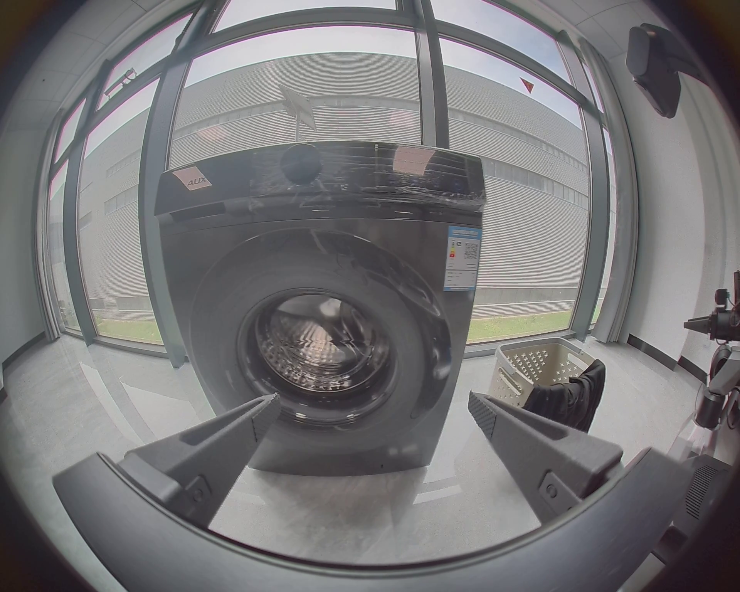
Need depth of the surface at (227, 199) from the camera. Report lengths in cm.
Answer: 24.4
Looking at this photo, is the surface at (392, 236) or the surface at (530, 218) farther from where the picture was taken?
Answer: surface at (530, 218)
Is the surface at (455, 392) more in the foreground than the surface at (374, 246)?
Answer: no
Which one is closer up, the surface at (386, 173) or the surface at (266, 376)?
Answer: surface at (386, 173)
